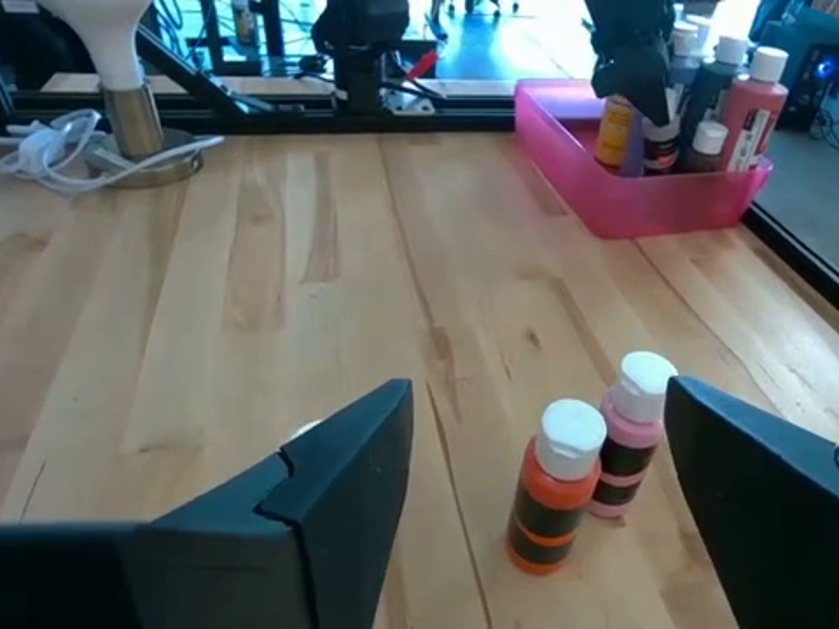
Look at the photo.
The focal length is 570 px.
How far are you from the pink-bodied bottle seen at [631, 407]? Measure from the fingertips. Use millimetres. Answer: 160 mm
